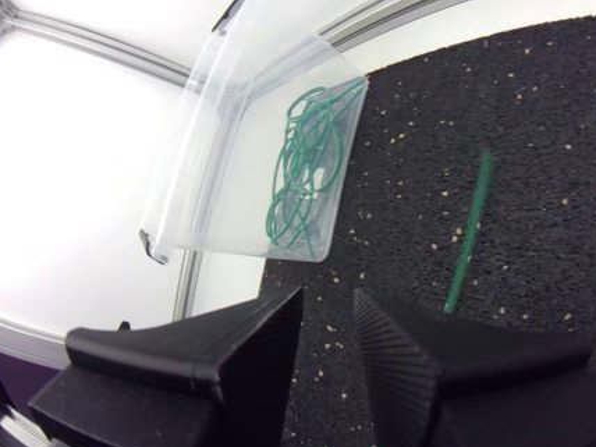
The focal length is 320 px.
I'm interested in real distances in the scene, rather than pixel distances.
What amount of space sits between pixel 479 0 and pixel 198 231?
0.37 metres

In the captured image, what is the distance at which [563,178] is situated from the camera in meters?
0.15

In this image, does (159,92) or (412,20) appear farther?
(159,92)

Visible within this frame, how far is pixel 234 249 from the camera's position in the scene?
0.916 ft

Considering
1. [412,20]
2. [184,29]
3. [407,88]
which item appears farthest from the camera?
[184,29]

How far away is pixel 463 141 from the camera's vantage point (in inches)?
8.93

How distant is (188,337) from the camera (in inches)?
2.10

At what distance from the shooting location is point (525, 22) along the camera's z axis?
192mm

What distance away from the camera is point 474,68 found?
0.23m

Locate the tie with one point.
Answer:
(469,227)

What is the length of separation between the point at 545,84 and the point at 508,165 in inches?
2.92

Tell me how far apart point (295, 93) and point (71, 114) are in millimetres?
623

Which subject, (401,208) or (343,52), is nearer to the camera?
(401,208)

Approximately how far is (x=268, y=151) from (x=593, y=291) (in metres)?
0.28

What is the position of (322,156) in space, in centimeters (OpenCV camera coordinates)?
(2.5, -6.9, 32.3)

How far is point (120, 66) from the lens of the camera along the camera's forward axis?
0.62 m

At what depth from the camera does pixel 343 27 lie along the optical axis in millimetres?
392

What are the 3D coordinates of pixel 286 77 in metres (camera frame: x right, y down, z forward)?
(-0.014, -0.139, 0.281)
